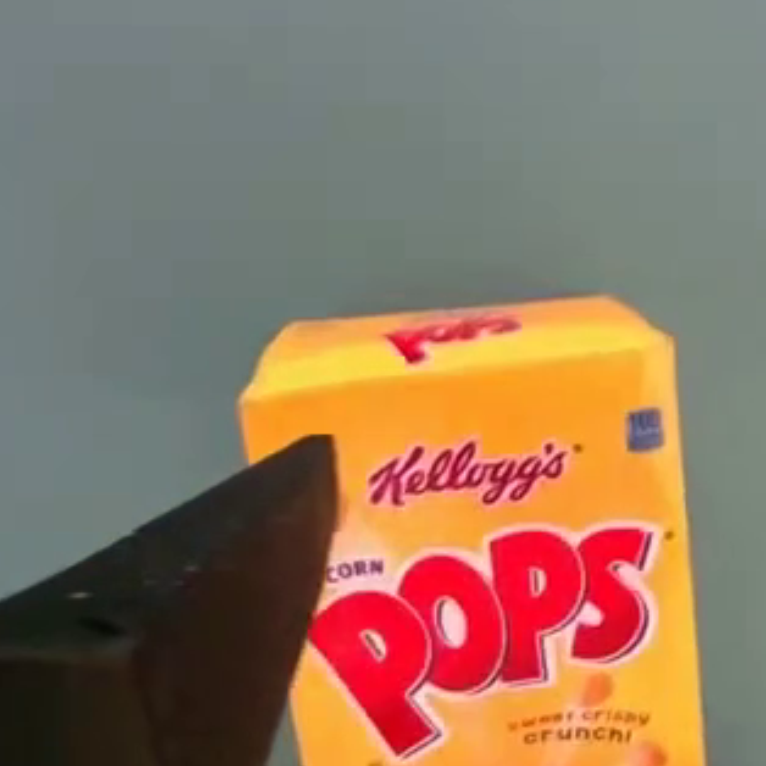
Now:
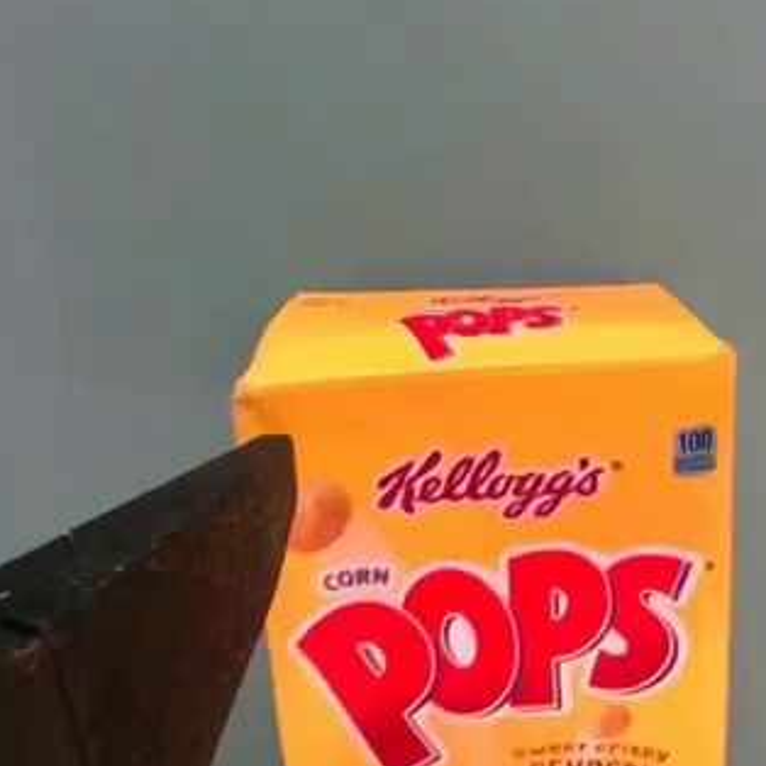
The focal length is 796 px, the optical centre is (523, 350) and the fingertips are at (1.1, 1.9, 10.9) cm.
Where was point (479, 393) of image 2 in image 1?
[453, 392]
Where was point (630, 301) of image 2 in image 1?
[582, 307]
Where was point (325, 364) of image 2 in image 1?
[318, 374]
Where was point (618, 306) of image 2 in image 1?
[571, 311]
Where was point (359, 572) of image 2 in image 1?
[357, 563]
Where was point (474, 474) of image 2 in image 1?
[453, 465]
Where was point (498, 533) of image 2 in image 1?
[479, 518]
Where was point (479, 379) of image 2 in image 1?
[452, 379]
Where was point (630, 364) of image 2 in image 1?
[580, 357]
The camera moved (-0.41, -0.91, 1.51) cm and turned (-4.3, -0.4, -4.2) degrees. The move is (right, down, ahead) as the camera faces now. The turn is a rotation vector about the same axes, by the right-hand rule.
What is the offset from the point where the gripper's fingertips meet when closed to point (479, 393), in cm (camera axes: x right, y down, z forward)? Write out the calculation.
Match in image 1: (453, 392)
Lens distortion: small
With the camera's turn undone = (453, 392) rotated by (4.3, 0.4, 4.2) degrees = (458, 327)
Parallax in y = 327 - 393 = -66 px
Pixels from centre = 327 - 350 = -23 px
Depth = (focal length * move down - pixels from centre * move ahead) / parallax = (796 * (-0.91) - (-23) * 1.51) / (-66) = (-724.36 - (-34.73)) / (-66) = -689.63 / (-66) = 10.4 cm
Right of the camera = (x - centre x) * depth / focal length = (479 - 523) * 10.4 / 796 = -0.6 cm
Down from the camera = (y - centre y) * depth / focal length = (393 - 350) * 10.4 / 796 = 0.6 cm
From the fingertips = (right, down, depth) - fingertips = (-0.6, 0.6, 10.4) - (1.1, 1.9, 10.9) = (-1.7, -1.3, -0.5) cm
Would closing now pinch that exact spot? maybe
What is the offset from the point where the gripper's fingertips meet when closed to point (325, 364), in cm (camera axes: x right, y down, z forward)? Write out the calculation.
Match in image 1: (318, 374)
Lens distortion: small
With the camera's turn undone = (318, 374) rotated by (4.3, 0.4, 4.2) degrees = (325, 299)
Parallax in y = 299 - 364 = -65 px
Pixels from centre = 299 - 350 = -51 px
Depth = (focal length * move down - pixels from centre * move ahead) / parallax = (796 * (-0.91) - (-51) * 1.51) / (-65) = (-724.36 - (-77.01)) / (-65) = -647.35 / (-65) = 10.0 cm
Right of the camera = (x - centre x) * depth / focal length = (325 - 523) * 10.0 / 796 = -2.5 cm
Down from the camera = (y - centre y) * depth / focal length = (364 - 350) * 10.0 / 796 = 0.2 cm
From the fingertips = (right, down, depth) - fingertips = (-2.5, 0.2, 10.0) - (1.1, 1.9, 10.9) = (-3.6, -1.7, -0.9) cm
Would closing now pinch that exact spot? no
